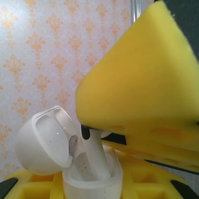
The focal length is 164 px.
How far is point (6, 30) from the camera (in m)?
0.437
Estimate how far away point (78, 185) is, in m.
0.053
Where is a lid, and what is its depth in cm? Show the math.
Position in the image: (45, 139)
Opposite edges: (35, 114), (58, 171)
Size in pixels = sqrt((58 - 35)^2 + (171 - 114)^2) = 61 px
True size: about 2.2 cm
Depth = focal length * true size / size in pixels = 164 * 2.2 / 61 = 5.9 cm
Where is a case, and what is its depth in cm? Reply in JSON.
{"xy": [85, 187], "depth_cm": 5.2}
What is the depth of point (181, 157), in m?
0.065
